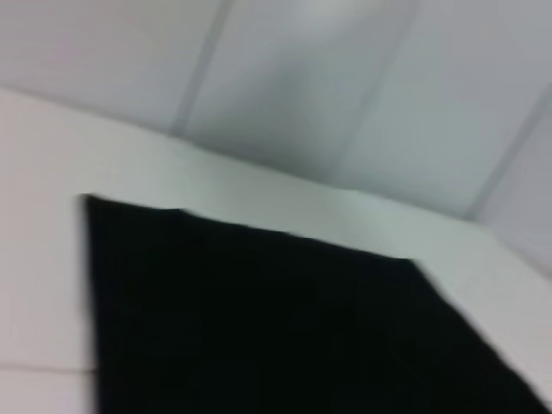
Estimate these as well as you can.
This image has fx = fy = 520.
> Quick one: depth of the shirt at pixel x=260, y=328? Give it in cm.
It's roughly 51.9 cm from the lens.
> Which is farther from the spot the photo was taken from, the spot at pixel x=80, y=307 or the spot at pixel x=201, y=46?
The spot at pixel x=201, y=46, it's more distant.
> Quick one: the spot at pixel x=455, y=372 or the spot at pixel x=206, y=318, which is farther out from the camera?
It would be the spot at pixel x=455, y=372.
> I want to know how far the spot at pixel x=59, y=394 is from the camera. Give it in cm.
Maybe 36.1 cm.
